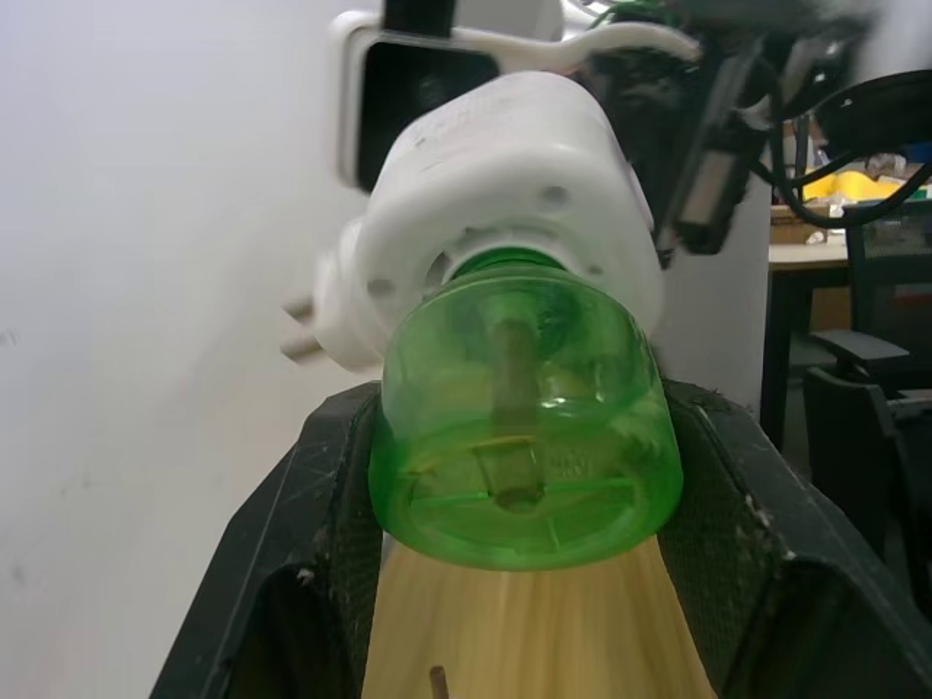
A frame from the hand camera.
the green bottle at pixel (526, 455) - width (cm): 3.9
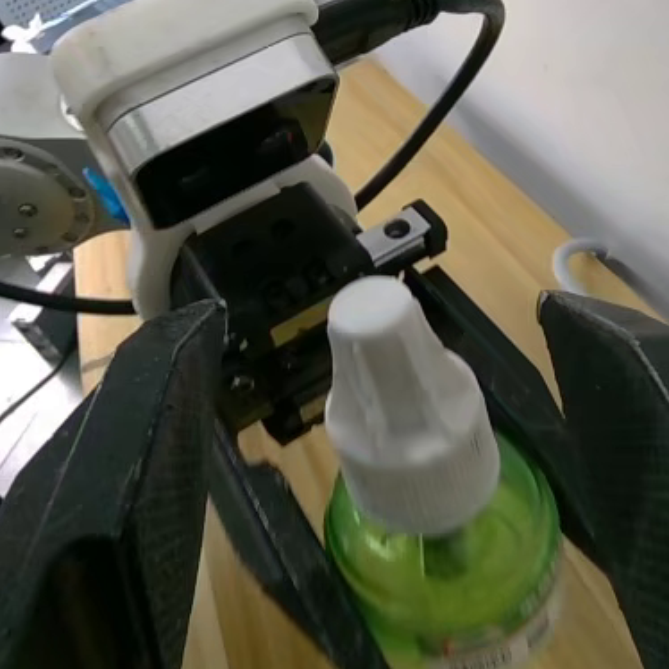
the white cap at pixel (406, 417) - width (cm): 2.3
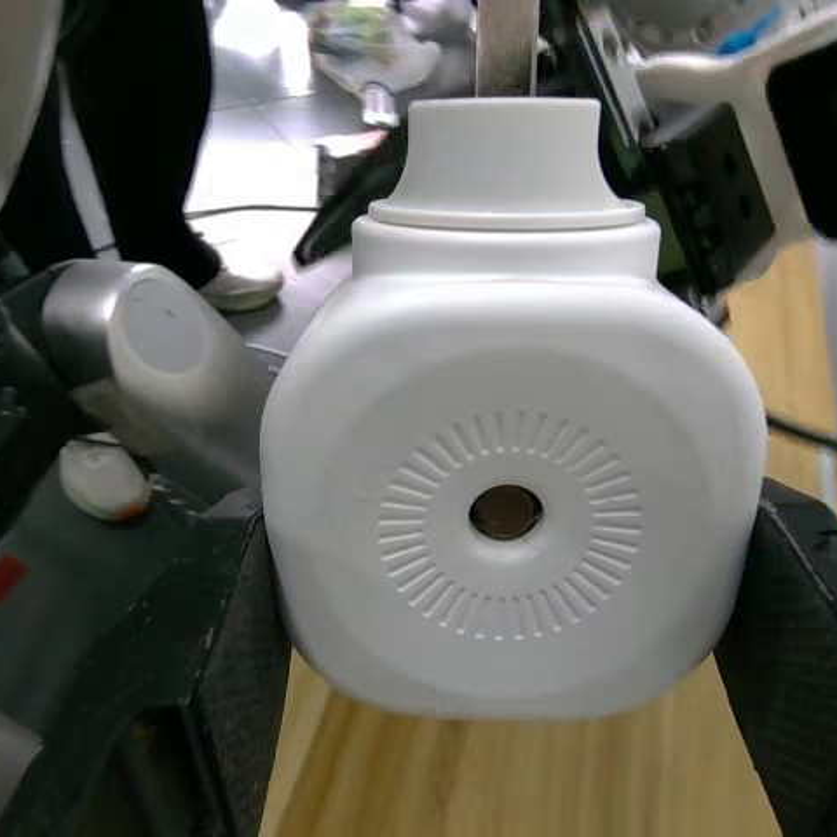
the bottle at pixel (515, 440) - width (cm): 5.4
